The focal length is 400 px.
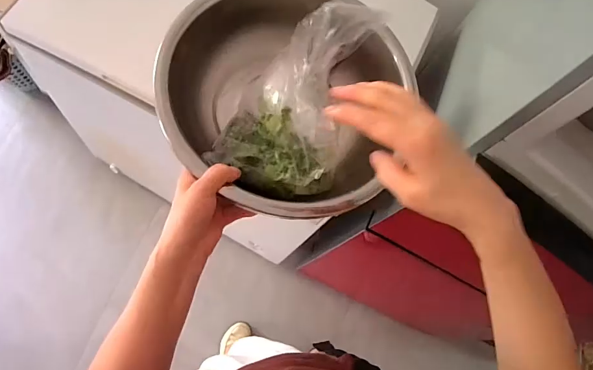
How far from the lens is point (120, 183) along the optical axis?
136.8cm

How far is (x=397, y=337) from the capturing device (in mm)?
1580

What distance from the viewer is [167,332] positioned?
14.67 inches

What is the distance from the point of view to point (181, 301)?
38.5 cm

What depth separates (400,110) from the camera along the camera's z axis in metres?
0.306

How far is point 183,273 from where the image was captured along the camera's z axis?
1.260 feet

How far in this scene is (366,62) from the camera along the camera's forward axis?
1.932ft

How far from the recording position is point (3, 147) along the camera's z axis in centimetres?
132.1
